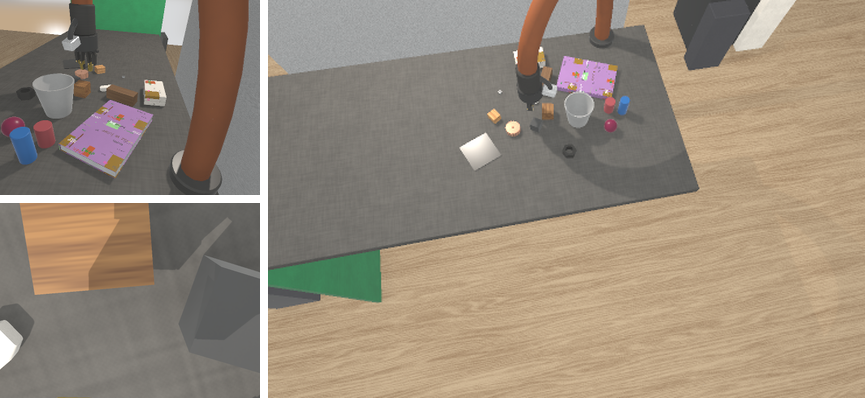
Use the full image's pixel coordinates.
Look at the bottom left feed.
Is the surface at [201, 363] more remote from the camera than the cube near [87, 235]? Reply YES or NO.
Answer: YES
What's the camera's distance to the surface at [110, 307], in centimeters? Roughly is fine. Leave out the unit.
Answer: 15
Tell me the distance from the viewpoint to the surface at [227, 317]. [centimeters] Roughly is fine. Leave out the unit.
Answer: 12
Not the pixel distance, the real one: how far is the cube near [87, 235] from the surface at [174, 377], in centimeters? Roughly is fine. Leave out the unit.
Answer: 8
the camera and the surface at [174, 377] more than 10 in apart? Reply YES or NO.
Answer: NO
